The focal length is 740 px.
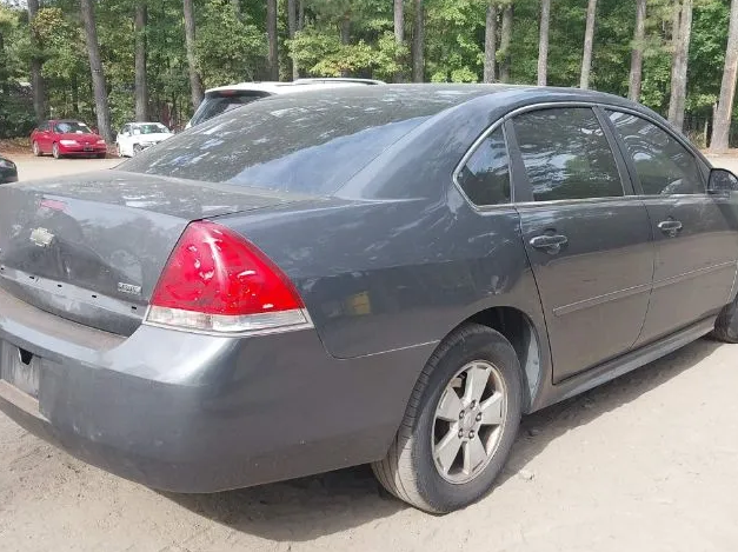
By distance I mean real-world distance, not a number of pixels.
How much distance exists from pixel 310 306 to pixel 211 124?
6.04 feet

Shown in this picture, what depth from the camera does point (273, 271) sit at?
7.54 feet

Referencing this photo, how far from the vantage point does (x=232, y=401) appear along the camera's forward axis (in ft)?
7.31

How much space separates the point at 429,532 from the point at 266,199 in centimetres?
138

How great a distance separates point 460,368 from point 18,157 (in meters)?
30.8

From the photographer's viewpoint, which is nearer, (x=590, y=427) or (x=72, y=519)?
(x=72, y=519)

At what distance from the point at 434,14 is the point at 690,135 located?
54.5 ft

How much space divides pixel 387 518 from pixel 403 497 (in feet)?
0.44

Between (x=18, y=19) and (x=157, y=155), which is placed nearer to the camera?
(x=157, y=155)

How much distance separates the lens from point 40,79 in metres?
37.1

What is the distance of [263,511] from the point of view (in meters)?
2.92

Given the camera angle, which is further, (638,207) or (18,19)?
(18,19)

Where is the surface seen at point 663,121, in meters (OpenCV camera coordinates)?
(1.71, -0.89, 4.36)

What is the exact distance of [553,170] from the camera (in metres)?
3.43

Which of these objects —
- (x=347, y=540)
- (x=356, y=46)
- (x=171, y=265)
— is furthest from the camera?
(x=356, y=46)

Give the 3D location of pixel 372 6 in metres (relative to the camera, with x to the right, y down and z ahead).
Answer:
(0.17, -12.80, 36.04)

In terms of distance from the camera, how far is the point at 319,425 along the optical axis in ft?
7.92

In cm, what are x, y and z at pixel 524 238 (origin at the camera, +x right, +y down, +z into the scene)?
(64, -15, 308)

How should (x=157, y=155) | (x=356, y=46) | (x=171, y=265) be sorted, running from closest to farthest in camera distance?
(x=171, y=265) < (x=157, y=155) < (x=356, y=46)

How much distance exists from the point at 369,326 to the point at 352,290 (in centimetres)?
14

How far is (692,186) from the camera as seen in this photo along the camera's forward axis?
14.5 ft

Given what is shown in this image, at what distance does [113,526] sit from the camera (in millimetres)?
2776

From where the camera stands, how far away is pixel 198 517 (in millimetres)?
2867
